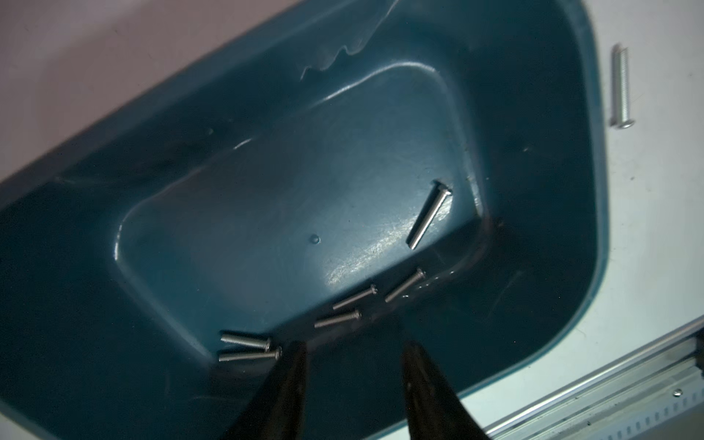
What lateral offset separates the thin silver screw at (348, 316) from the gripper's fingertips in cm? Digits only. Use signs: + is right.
-0.3

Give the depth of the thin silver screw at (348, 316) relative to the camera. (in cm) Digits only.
17.8

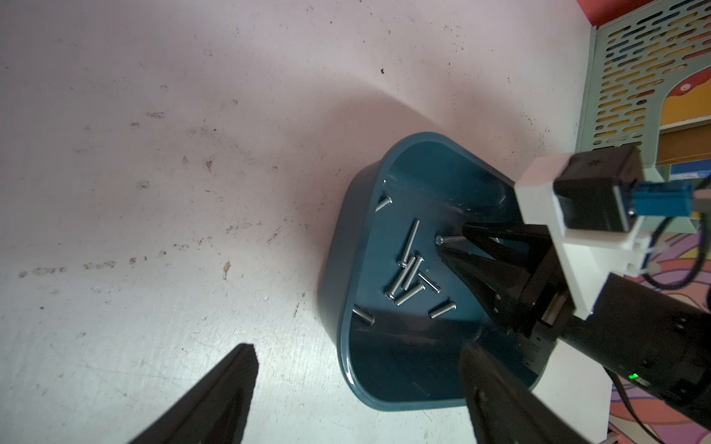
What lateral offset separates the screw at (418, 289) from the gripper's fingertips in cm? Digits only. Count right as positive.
+5.9

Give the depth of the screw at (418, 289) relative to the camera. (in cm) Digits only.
23.5

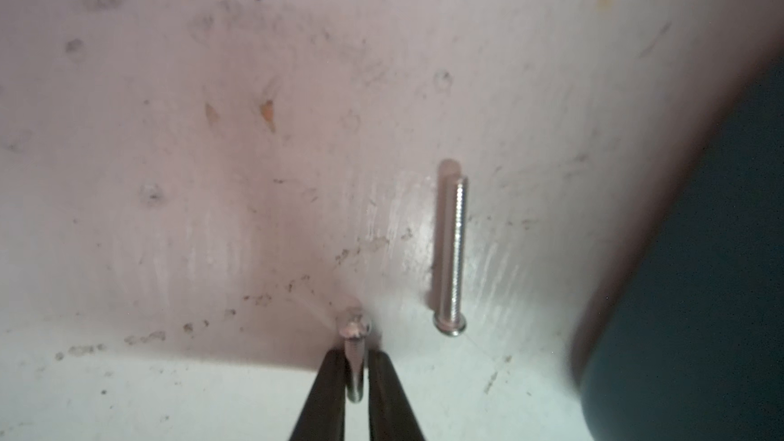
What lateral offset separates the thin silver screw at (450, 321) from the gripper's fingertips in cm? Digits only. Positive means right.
+2.9

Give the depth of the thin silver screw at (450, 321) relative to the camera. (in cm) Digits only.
9.2

